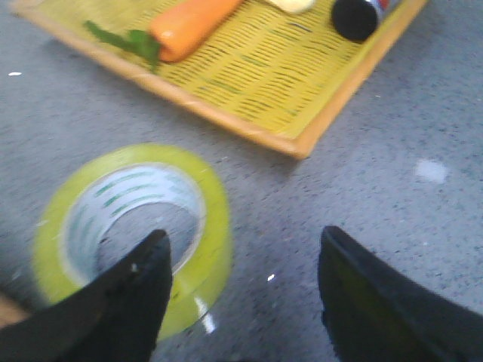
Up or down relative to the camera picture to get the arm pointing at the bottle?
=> Move up in the image.
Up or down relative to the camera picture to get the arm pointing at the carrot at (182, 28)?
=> Move up in the image.
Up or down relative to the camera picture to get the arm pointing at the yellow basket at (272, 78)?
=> Move up in the image.
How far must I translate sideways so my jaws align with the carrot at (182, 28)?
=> 0.048 m left or so.
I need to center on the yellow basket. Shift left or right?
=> The answer is right.
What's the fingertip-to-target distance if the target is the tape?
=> The tape is 0.149 m away.
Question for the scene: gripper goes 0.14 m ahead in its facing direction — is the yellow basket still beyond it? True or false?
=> True.
